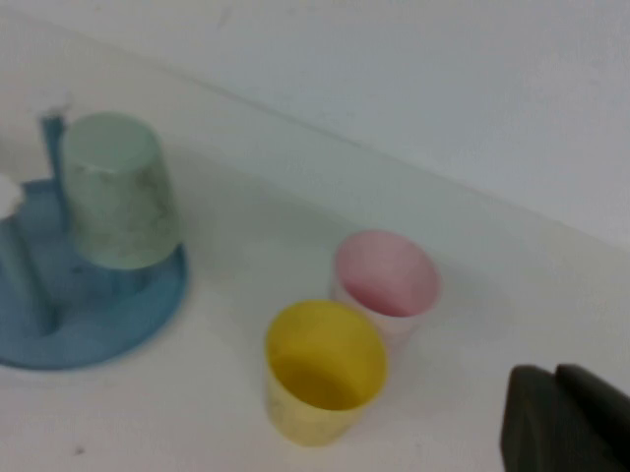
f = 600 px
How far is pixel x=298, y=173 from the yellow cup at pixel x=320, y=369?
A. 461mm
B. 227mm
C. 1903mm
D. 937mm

B. 227mm

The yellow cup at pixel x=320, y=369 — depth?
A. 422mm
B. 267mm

A. 422mm

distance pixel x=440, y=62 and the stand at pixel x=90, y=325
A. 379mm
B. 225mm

A. 379mm

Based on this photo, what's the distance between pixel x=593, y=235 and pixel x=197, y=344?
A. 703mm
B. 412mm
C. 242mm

B. 412mm

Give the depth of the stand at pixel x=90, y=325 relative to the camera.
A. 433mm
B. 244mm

A. 433mm

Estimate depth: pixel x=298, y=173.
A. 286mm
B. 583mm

B. 583mm

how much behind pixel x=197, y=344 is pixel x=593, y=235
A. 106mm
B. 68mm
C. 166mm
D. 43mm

C. 166mm

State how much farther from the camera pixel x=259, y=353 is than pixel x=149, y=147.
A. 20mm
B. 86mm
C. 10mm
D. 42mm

B. 86mm

